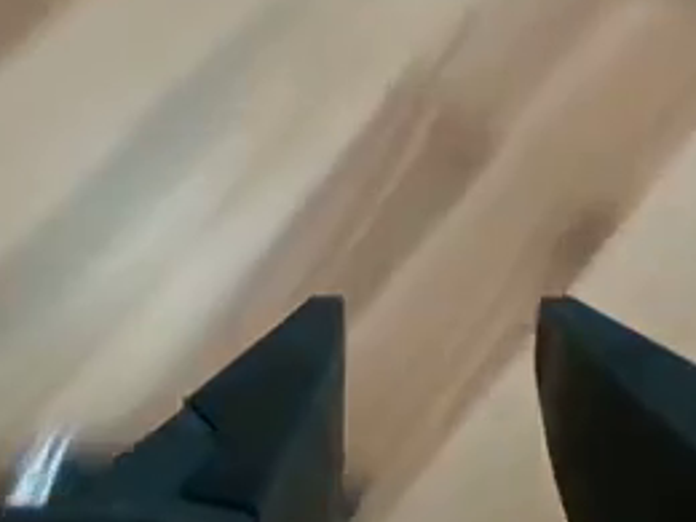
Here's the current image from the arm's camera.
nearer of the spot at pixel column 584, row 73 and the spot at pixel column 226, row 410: the spot at pixel column 226, row 410
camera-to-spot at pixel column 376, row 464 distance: 25.1 cm
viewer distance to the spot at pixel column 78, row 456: 24.4 cm
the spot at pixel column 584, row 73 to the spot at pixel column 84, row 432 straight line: 18.6 cm
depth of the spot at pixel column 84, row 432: 24.5 cm
